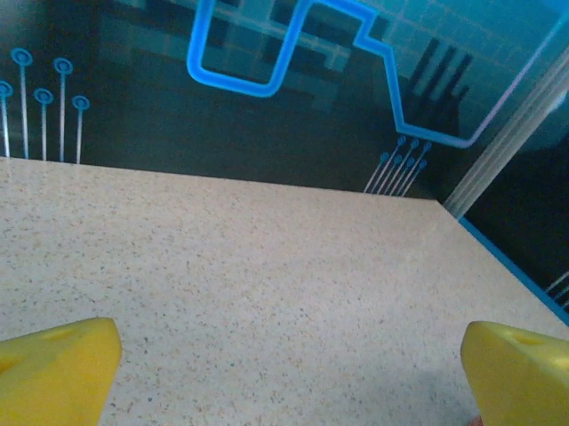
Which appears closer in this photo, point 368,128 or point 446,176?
point 368,128

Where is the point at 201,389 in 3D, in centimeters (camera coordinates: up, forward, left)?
(-14.8, 28.7, 6.9)

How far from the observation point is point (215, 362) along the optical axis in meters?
0.310

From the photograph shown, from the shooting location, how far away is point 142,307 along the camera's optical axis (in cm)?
32.6

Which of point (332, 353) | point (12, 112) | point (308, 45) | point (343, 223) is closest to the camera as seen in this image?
point (332, 353)

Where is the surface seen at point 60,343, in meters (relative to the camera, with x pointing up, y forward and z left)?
(-0.028, 0.074, 0.048)

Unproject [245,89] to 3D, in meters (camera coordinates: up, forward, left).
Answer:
(0.170, 0.476, 0.053)

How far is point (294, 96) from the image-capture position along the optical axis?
0.510 metres

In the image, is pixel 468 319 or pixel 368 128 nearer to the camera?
pixel 468 319

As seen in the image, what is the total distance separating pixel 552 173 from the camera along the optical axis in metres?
0.668

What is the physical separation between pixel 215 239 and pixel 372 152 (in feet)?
1.158

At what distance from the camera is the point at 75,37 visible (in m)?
0.368

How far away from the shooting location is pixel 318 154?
598 millimetres

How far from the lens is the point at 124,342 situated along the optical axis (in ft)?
0.966

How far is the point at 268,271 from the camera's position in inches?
16.78

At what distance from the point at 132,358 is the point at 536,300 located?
2.197ft

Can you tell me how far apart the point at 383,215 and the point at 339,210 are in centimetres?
10.6

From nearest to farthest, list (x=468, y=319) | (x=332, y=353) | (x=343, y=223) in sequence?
(x=332, y=353)
(x=468, y=319)
(x=343, y=223)

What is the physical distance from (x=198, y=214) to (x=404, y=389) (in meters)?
0.320

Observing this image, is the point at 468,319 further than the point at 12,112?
Yes

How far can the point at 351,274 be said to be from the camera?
48.2 cm

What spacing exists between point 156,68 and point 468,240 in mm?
653

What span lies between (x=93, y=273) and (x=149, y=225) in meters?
0.093
